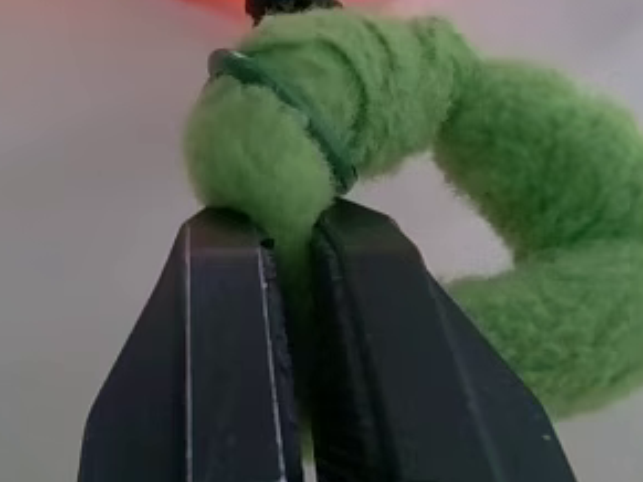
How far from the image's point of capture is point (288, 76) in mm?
91

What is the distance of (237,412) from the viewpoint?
2.46 inches

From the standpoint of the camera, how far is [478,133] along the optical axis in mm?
108

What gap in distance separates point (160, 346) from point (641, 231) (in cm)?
5.9

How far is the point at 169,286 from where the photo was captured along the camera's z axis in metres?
0.074

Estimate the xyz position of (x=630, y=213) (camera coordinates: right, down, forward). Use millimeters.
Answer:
(34, -3, 102)

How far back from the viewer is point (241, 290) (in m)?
0.072

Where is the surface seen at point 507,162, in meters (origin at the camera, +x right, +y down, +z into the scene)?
(0.022, -0.010, 0.107)

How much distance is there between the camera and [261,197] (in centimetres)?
8.4

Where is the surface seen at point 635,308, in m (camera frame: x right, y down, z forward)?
(0.033, 0.007, 0.099)

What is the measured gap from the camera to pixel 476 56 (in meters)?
0.109

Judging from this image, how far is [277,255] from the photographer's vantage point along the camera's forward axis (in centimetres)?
8.3

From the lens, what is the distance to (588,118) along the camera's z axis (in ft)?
0.345

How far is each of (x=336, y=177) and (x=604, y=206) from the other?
0.032 meters
